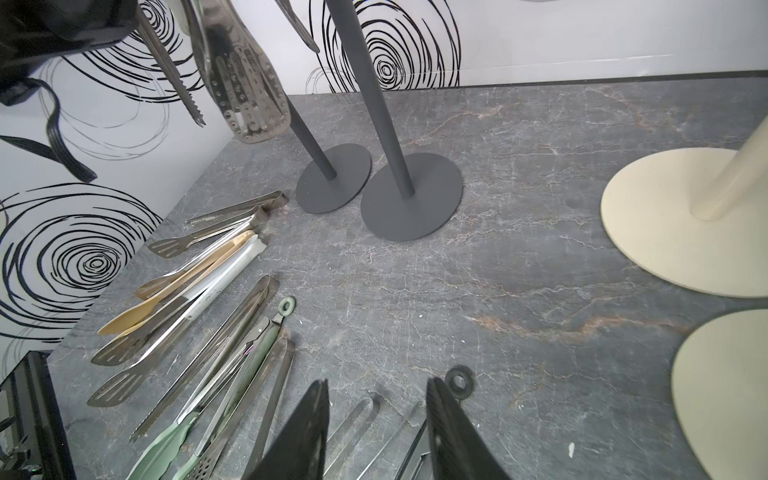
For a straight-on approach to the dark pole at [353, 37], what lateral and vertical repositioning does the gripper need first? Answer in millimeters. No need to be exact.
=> Needs 20 millimetres to the left and 126 millimetres up to point at the dark pole at [353, 37].
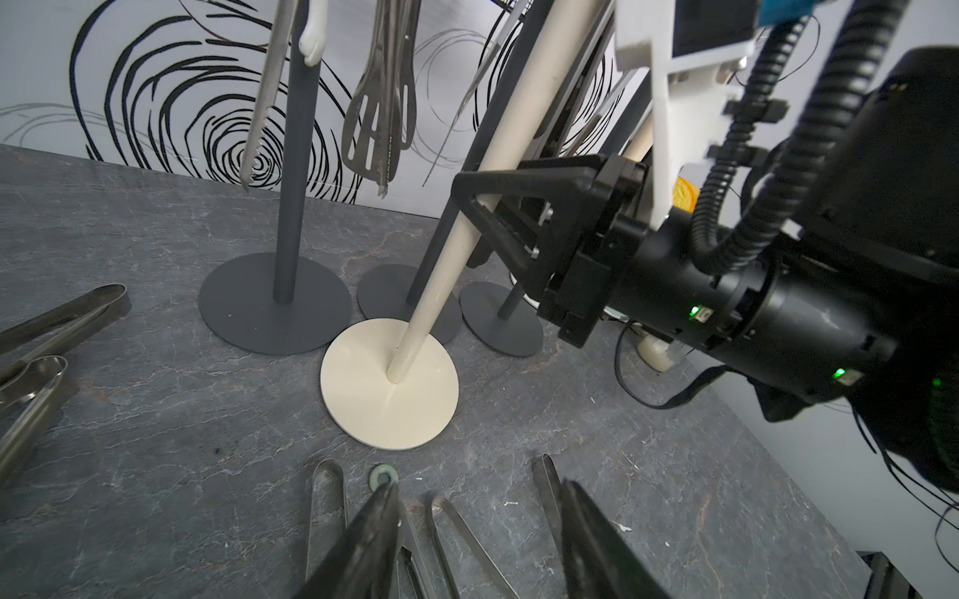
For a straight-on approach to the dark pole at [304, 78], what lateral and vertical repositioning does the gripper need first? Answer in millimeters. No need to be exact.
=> Needs 117 millimetres to the left and 113 millimetres up to point at the dark pole at [304, 78].
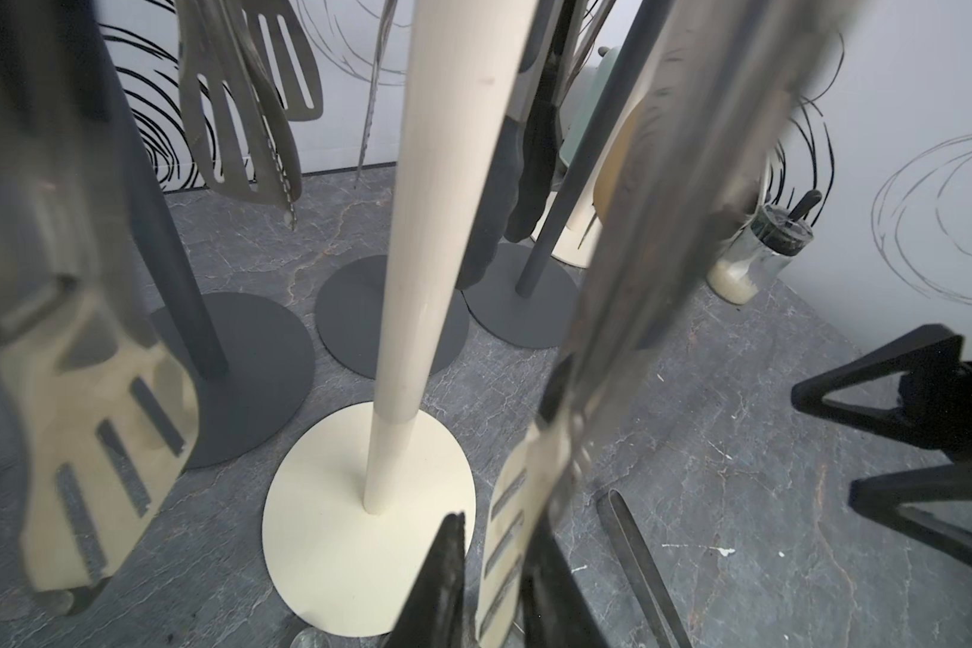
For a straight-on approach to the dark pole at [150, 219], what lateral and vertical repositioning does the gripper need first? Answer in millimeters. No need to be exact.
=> Needs 167 millimetres to the left and 33 millimetres up to point at the dark pole at [150, 219].
